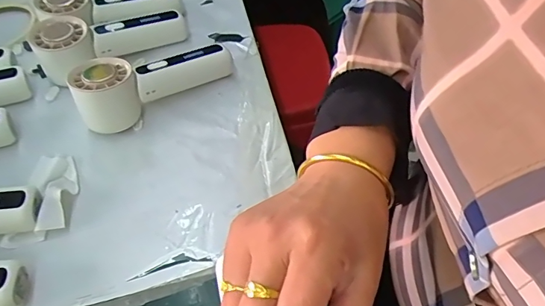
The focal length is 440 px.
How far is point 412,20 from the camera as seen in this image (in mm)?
330

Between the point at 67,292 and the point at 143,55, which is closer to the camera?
the point at 67,292

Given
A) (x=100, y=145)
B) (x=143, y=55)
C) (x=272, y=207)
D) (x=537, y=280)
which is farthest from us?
(x=143, y=55)

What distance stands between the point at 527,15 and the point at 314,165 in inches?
6.20

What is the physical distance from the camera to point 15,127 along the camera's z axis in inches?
16.79

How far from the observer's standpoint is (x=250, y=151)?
413 millimetres

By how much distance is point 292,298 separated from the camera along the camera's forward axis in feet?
0.70

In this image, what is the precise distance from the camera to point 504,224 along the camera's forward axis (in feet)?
0.51

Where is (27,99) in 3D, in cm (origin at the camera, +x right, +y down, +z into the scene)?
(-25.5, -5.6, 46.2)

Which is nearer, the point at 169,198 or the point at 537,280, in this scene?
the point at 537,280

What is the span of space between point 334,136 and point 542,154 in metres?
0.15

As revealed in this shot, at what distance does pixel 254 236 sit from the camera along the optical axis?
23.4 cm

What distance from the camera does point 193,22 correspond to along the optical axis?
538 millimetres

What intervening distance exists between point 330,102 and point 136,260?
196 mm

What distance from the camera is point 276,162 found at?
40.4cm

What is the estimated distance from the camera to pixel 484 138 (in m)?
0.17

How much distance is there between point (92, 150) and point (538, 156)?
380 millimetres

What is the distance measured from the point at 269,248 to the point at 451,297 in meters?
0.12

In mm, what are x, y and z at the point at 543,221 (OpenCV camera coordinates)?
(89, 23, 146)

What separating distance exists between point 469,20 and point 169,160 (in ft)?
0.97

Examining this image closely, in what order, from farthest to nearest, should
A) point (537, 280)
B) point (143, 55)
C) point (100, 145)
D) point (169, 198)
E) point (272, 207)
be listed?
point (143, 55)
point (100, 145)
point (169, 198)
point (272, 207)
point (537, 280)

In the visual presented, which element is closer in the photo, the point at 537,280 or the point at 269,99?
the point at 537,280

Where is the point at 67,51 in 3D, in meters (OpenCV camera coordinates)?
(-0.205, -0.101, 0.443)
